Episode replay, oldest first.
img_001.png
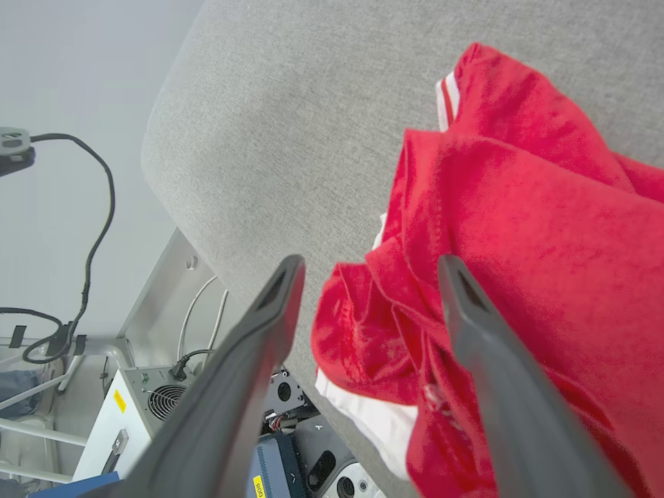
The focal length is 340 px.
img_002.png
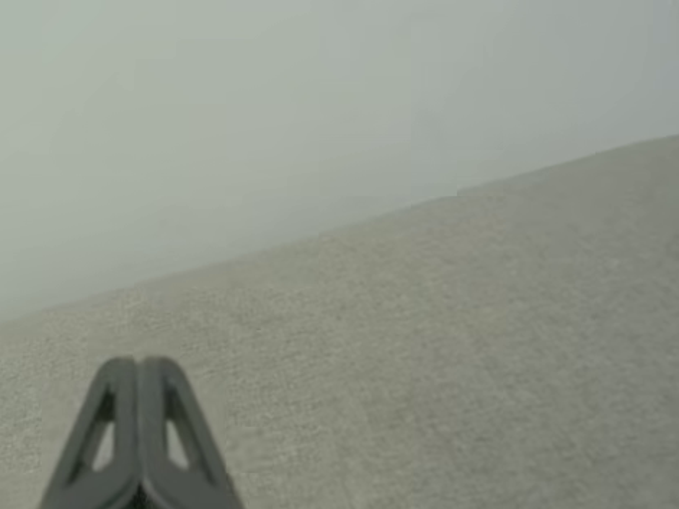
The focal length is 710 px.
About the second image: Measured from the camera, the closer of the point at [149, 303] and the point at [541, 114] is the point at [149, 303].
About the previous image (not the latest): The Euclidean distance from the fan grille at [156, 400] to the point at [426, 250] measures 75 centimeters.
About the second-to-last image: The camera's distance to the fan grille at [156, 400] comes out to 70 centimeters.
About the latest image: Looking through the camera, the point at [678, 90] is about 65 centimeters away.
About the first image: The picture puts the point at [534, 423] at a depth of 6 centimeters.
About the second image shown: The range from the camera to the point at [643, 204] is 39 centimeters.
